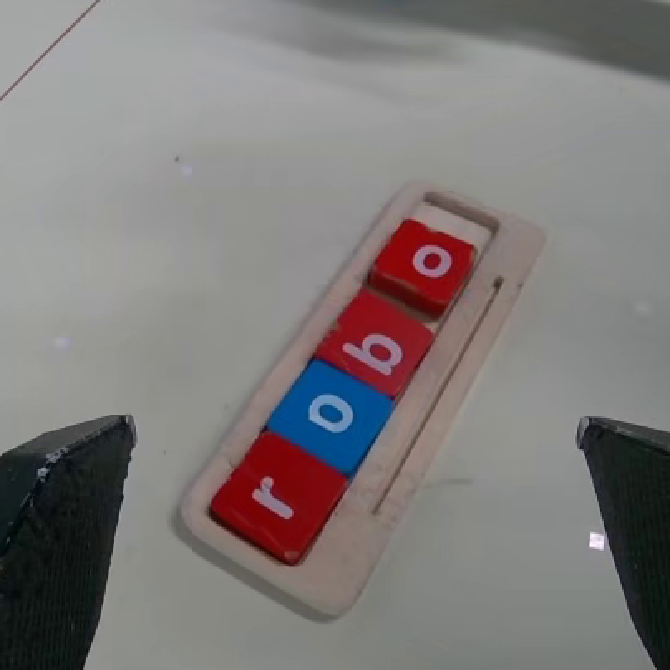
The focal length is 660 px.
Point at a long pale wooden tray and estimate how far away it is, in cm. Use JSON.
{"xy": [329, 579], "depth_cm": 18.5}
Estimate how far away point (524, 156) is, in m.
0.27
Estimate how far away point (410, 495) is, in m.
0.20
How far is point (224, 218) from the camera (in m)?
0.25
